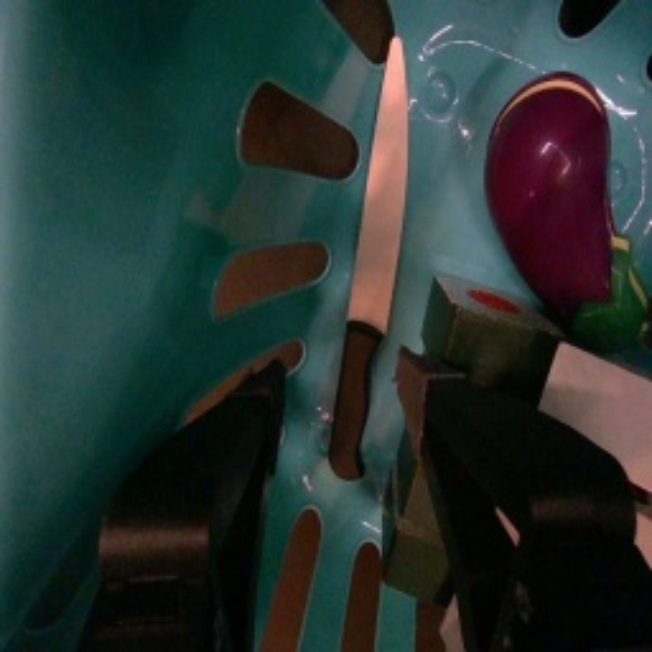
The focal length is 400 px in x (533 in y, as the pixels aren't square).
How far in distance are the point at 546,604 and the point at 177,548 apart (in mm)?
64

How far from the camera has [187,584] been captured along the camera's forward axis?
0.226 feet

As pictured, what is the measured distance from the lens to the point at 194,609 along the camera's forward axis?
2.60 inches

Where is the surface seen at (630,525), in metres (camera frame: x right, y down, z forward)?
(0.055, 0.027, 0.072)

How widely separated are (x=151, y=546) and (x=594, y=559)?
0.256 ft

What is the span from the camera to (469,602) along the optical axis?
0.325 ft

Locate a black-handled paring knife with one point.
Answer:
(373, 281)

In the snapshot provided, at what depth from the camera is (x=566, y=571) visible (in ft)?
0.225

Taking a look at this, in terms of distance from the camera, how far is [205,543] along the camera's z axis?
69 millimetres

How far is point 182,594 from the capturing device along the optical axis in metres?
0.068

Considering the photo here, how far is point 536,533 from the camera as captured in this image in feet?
0.234

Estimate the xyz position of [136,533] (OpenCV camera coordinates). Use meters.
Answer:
(-0.033, 0.027, 0.069)

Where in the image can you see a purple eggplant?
(553, 184)

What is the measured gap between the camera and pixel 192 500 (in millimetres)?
72
